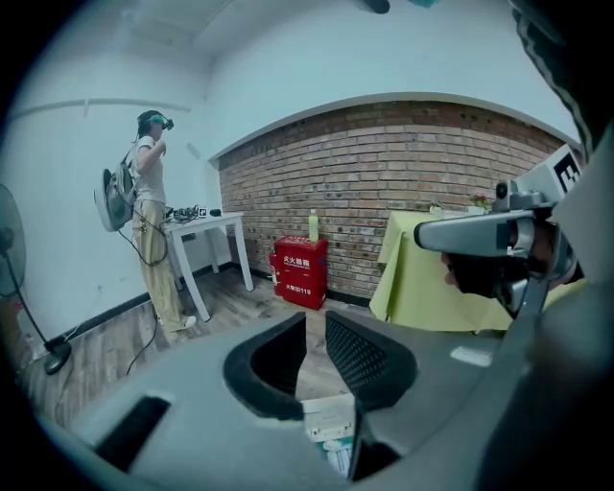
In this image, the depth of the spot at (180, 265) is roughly 763 mm.
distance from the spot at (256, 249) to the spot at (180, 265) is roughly 795 mm
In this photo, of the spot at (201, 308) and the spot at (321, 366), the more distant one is the spot at (201, 308).
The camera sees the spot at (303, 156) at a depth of 991 mm.
